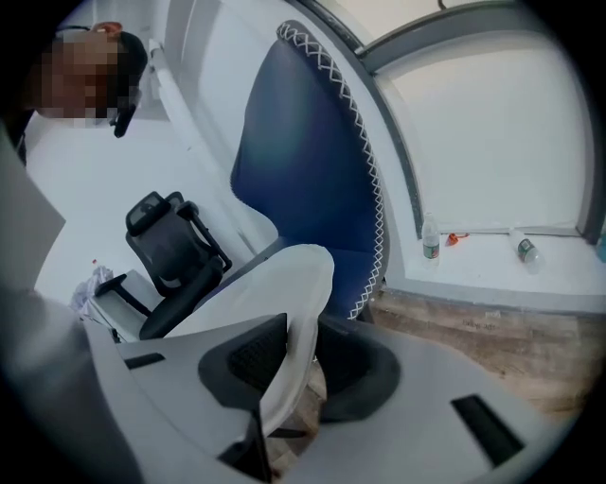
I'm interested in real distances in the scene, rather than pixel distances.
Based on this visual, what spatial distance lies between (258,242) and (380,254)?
697 mm

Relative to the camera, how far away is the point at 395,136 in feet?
1.336

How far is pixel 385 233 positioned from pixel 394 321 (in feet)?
1.712

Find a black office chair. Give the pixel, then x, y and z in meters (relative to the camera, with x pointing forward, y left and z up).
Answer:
(170, 247), at (0.713, 0.831, -0.035)

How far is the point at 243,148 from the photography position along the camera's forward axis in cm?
32.9

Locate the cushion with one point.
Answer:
[284, 285]

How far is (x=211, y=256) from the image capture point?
32.64 inches

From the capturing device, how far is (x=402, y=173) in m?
0.471

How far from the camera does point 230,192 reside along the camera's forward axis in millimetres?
664

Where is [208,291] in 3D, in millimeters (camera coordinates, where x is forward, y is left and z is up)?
(462, 351, -186)

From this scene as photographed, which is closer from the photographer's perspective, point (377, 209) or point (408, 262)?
point (377, 209)

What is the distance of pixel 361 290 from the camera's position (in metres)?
0.147

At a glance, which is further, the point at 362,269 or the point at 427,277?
the point at 427,277

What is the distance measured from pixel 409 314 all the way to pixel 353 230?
1.703ft

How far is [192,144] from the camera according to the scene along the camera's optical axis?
0.533 meters

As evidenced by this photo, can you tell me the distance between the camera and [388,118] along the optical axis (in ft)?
1.239

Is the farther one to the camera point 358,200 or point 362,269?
point 362,269

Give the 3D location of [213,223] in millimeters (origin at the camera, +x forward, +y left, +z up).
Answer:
(1005, 696, 141)

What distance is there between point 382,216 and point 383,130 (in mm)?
487
